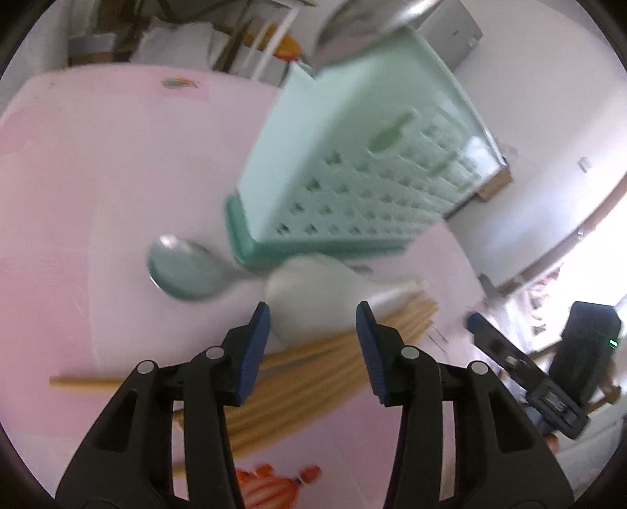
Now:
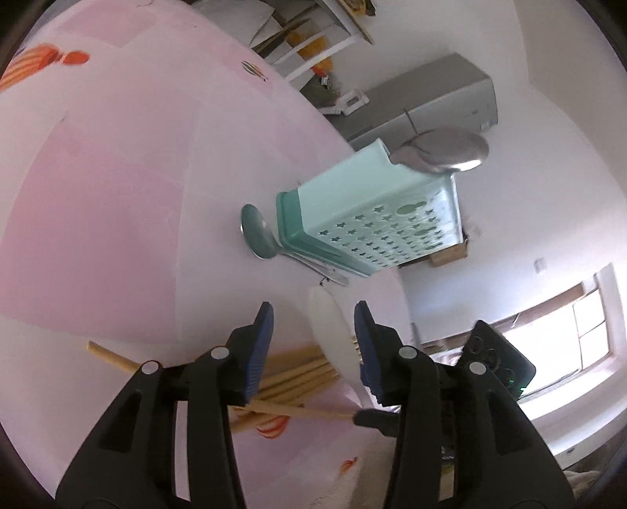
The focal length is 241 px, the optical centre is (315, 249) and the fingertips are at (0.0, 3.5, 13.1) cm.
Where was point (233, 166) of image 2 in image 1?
[156, 200]
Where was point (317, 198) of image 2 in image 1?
[255, 186]
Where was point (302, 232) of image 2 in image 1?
[254, 240]
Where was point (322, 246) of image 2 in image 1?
[304, 244]
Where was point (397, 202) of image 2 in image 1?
[356, 135]
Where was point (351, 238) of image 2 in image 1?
[333, 218]
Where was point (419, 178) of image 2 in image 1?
[364, 72]
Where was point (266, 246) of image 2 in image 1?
[205, 281]
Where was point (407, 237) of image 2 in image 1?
[422, 185]
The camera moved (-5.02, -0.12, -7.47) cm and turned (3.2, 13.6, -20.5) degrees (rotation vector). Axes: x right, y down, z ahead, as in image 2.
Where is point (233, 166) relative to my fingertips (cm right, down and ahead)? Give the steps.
Same point in image 1: (156, 200)
Lens distortion: too large to triangulate
Depth by eye ≈ 18.0 cm
Right of the camera ≈ -6.7 cm
Down from the camera ≈ -6.7 cm
Offset = (right, down, depth) - fingertips = (-6.7, -6.7, 18.0) - (0.0, 3.5, 13.1) = (-6.7, -10.2, 4.9) cm
Would closing now pinch that exact spot? no
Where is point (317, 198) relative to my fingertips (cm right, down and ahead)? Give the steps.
Same point in image 1: (255, 186)
Lens distortion: small
Corrected for the turn = (255, 186) rotated by (-3.2, -13.6, 20.5) degrees = (218, 167)
Disparity in x = 218 - 317 = -99 px
Pixels from centre = 218 - 315 = -97 px
Depth = (focal length * move right - pixels from centre * move ahead) / disparity = (241 * (-5.02) - (-97) * (-7.47)) / (-99) = (-1209.82 - 724.59) / (-99) = -1934.41 / (-99) = 19.5 cm
Right of the camera = (x - centre x) * depth / focal length = (317 - 315) * 19.5 / 241 = 0.2 cm
Down from the camera = (y - centre y) * depth / focal length = (198 - 249) * 19.5 / 241 = -4.1 cm
Offset = (right, down, depth) - fingertips = (0.2, -4.1, 19.5) - (0.0, 3.5, 13.1) = (0.2, -7.6, 6.4) cm
Would closing now pinch that exact spot? no
